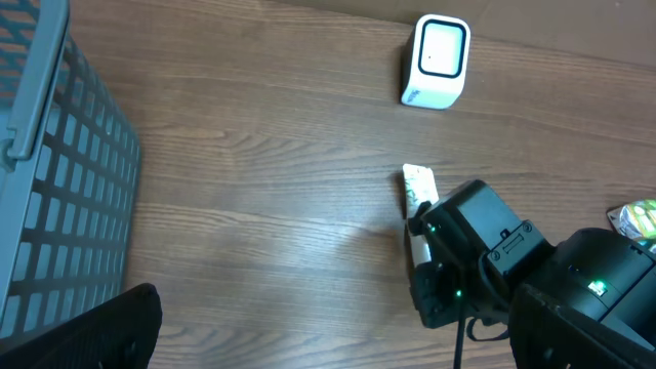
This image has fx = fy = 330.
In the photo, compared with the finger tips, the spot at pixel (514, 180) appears higher.
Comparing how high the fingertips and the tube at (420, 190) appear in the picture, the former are lower.
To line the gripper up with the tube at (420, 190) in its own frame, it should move 5.4 in to the right and 6.2 in down.
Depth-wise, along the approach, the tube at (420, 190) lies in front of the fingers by 15.0 in.
